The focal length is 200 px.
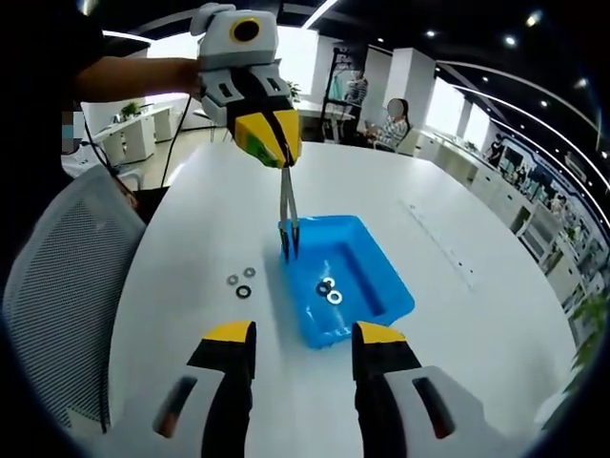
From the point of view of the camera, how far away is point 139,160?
227.1 cm

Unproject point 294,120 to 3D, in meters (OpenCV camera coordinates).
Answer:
(-0.010, -0.087, 0.139)

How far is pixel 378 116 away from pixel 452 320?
4.284 metres

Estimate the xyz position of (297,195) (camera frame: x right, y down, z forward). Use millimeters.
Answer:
(-18, -82, 428)

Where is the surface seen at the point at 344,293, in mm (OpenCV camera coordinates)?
(50, 79, 252)

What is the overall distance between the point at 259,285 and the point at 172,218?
0.229 meters

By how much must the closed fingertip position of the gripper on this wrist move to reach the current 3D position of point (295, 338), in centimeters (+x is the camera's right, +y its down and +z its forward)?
(-1.6, 5.4, 7.5)

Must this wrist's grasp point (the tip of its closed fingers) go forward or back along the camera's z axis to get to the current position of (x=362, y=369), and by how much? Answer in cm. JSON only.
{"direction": "back", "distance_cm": 5.8}

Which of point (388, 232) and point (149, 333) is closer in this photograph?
point (149, 333)

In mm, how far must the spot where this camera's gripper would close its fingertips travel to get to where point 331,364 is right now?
97

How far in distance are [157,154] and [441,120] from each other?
607.2 cm

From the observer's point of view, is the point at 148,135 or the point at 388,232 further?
the point at 148,135

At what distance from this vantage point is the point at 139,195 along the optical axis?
0.688 m

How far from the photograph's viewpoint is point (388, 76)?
3040mm

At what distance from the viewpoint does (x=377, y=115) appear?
11.355 ft

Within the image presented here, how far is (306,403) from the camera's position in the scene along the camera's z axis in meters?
0.144

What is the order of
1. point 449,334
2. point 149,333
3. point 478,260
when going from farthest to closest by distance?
point 478,260, point 449,334, point 149,333

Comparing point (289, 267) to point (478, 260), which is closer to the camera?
point (289, 267)

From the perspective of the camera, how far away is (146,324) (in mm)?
168

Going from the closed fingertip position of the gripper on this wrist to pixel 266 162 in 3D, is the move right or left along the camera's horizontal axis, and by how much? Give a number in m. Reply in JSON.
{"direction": "left", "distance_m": 0.033}

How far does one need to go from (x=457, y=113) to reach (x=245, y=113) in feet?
19.680

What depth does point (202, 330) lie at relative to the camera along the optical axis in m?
0.186

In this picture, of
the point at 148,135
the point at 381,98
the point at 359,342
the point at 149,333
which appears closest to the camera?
the point at 359,342

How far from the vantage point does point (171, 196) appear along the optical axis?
373 millimetres

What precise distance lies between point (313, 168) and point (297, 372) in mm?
509

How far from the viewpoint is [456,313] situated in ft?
0.776

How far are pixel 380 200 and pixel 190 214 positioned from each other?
42.4cm
